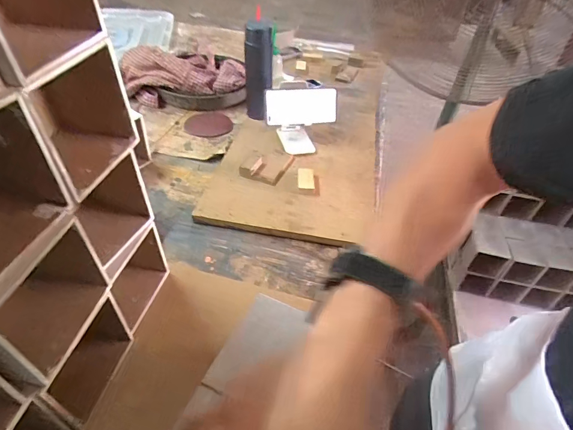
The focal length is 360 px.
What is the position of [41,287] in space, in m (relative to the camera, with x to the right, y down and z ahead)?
(-0.275, 0.081, 0.403)

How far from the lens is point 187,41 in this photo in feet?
4.256

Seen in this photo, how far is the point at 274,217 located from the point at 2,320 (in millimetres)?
404

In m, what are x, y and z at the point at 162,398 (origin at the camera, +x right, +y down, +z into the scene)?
(-0.149, 0.220, 0.431)

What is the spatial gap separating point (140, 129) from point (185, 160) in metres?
0.111

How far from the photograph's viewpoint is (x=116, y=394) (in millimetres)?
421

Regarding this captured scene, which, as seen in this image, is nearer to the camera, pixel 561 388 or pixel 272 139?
pixel 561 388

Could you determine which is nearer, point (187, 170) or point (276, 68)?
point (187, 170)

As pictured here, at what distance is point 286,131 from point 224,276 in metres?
0.395

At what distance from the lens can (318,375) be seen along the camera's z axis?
22.2 centimetres

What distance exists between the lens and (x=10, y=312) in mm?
381

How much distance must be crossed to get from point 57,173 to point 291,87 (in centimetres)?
56.7

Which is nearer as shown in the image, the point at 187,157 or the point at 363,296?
the point at 363,296

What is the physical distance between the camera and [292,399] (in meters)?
0.215

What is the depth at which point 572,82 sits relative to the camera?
0.226 metres

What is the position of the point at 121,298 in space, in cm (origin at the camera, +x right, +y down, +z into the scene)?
(-23.3, 11.8, 50.9)

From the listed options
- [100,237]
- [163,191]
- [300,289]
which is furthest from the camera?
[163,191]

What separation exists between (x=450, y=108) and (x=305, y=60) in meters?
0.502

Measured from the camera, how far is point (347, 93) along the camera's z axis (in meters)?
1.007

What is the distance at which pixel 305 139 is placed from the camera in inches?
32.26

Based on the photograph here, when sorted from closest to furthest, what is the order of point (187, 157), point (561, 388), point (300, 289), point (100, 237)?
1. point (561, 388)
2. point (100, 237)
3. point (300, 289)
4. point (187, 157)

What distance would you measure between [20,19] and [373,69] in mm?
1026

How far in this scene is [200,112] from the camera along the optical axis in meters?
0.930
